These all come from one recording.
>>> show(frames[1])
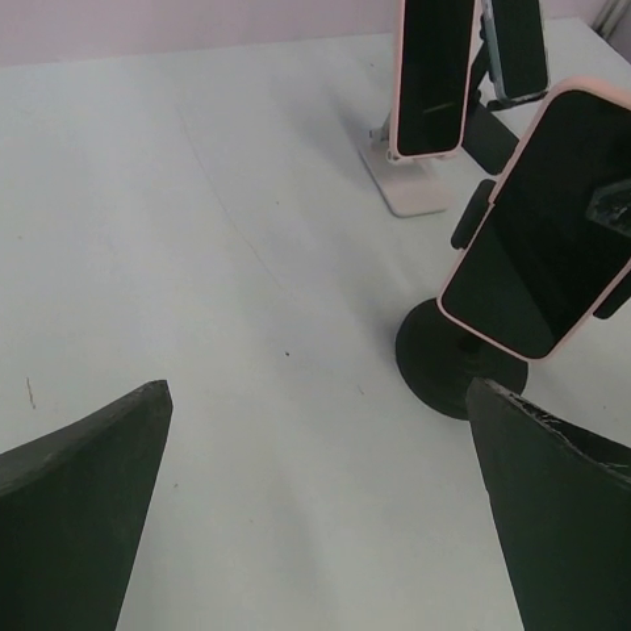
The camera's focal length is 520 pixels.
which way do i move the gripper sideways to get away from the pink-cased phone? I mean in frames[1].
Left.
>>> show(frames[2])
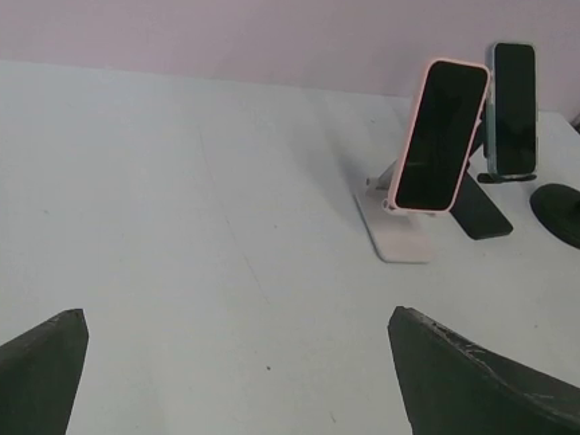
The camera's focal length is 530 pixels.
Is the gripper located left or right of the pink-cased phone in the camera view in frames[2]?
Left.
